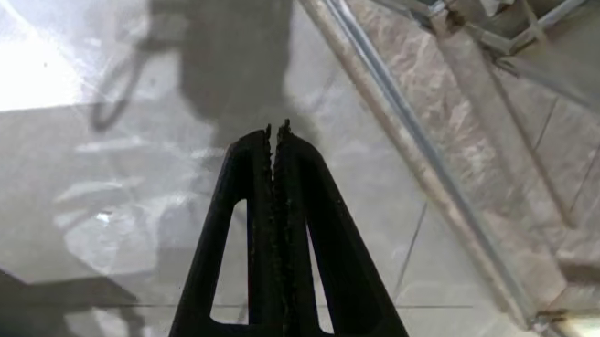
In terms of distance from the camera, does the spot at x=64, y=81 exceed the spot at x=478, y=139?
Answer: Nope
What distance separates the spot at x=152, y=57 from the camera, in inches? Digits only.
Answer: 21.5
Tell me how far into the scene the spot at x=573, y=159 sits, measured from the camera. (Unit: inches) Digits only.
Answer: 28.4
